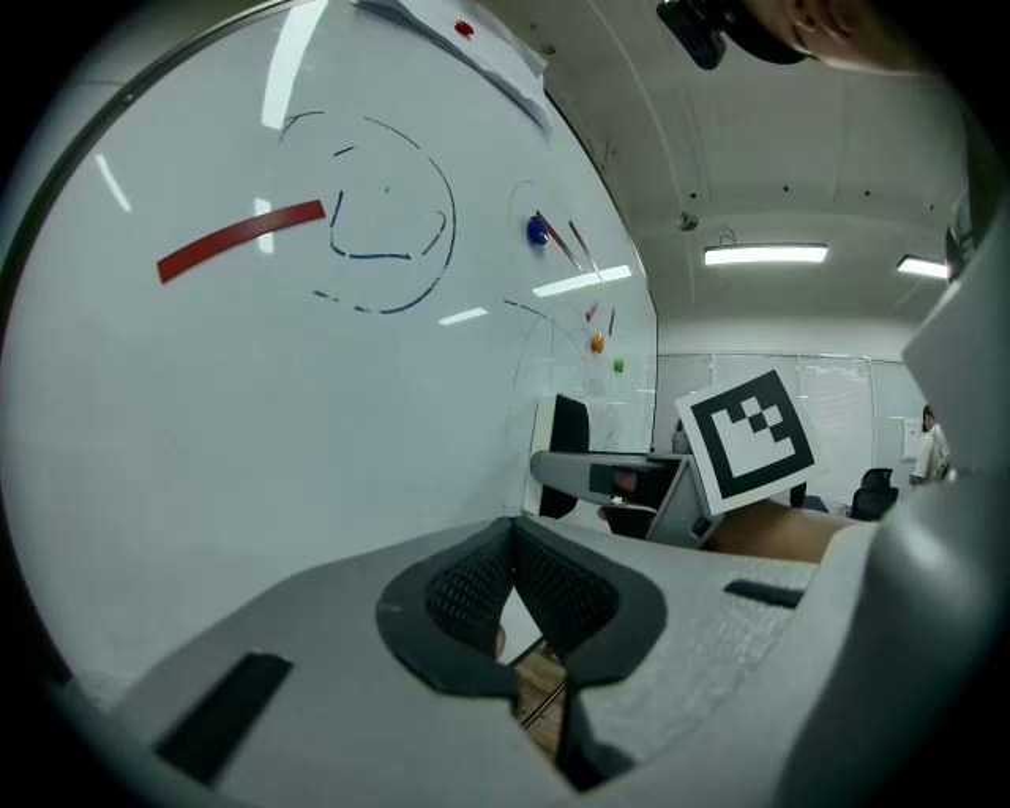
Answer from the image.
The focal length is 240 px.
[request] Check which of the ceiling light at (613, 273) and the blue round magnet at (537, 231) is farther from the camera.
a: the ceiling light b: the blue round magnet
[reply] a
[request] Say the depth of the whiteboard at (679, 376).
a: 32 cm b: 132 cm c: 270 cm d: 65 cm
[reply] c
